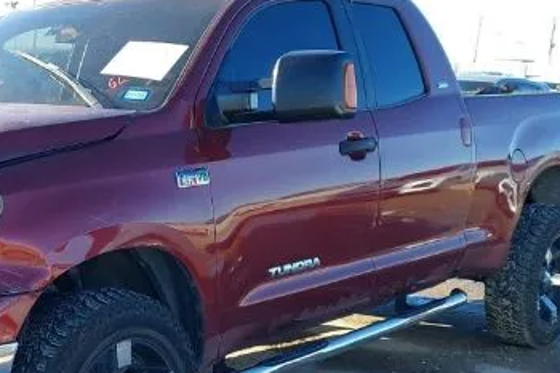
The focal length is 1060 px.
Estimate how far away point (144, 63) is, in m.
4.312
